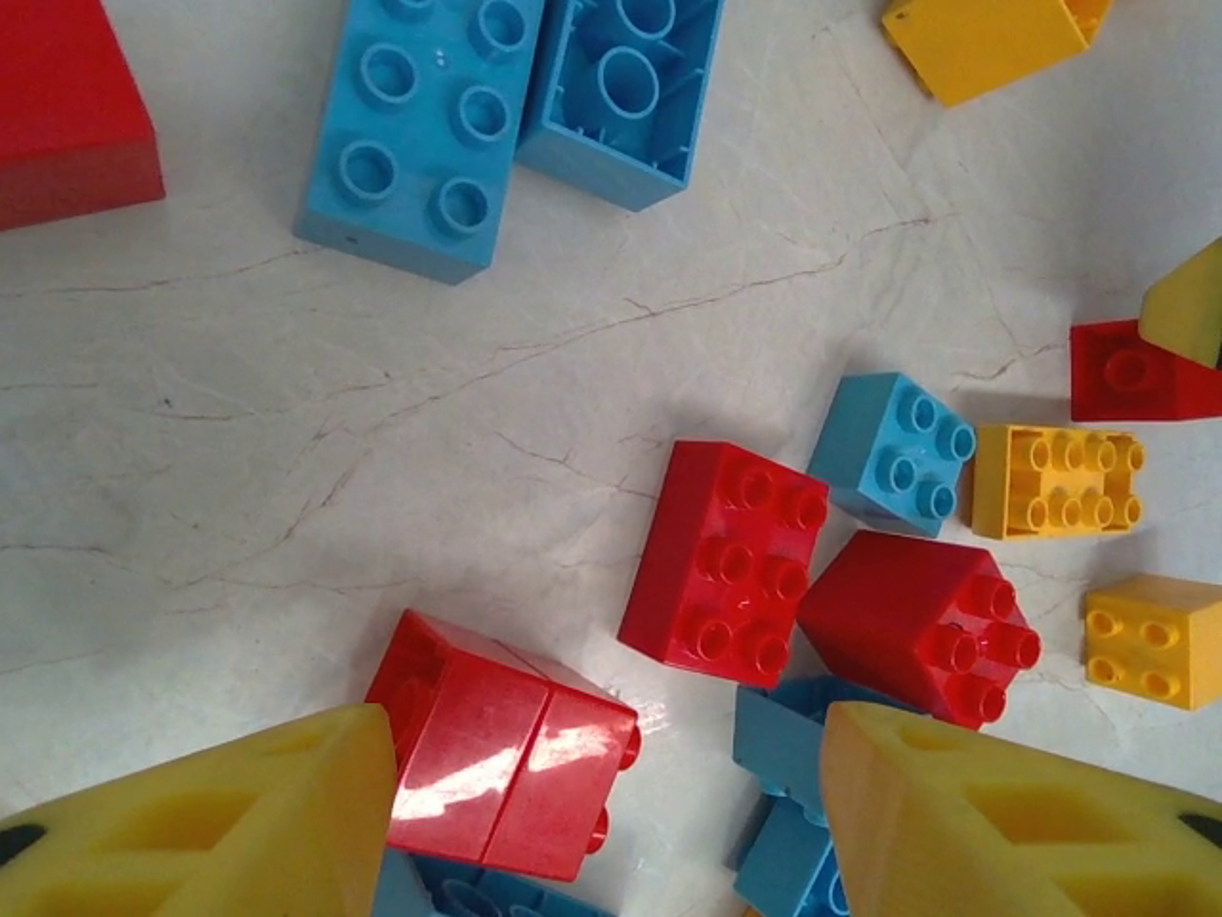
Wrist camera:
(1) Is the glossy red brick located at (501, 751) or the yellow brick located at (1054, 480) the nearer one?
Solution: Should be the glossy red brick.
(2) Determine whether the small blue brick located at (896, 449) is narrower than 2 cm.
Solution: no
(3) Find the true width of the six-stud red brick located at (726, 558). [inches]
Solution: Roughly 1.4 in.
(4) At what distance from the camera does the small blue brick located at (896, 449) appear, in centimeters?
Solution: Maybe 18.1 cm.
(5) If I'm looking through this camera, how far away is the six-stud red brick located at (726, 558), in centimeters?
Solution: That's 15.6 cm.
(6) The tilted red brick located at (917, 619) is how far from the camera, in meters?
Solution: Maybe 0.164 m.
